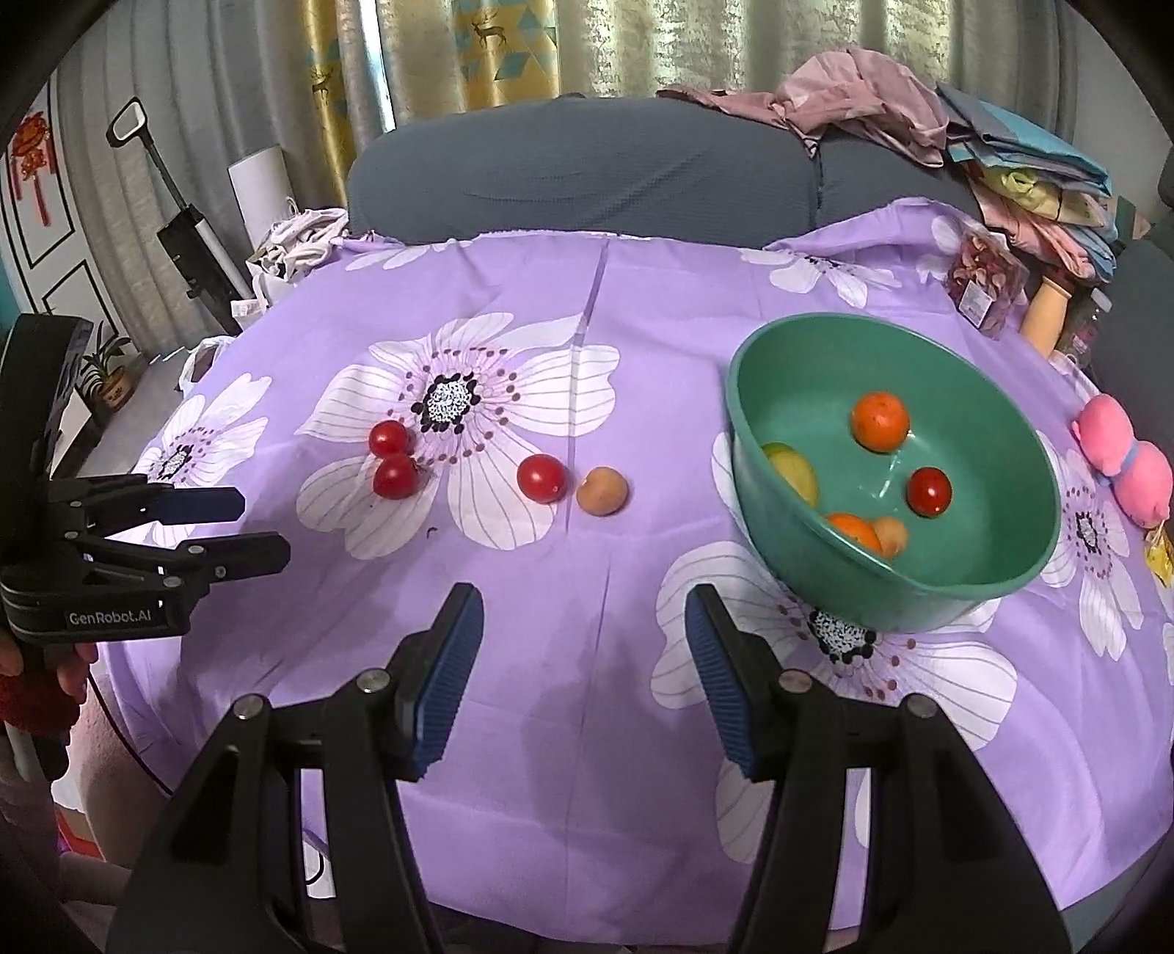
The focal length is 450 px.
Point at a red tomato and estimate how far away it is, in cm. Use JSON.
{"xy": [540, 475], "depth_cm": 24.8}
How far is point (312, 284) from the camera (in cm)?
52.3
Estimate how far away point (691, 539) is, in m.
0.209
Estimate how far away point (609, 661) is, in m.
0.186
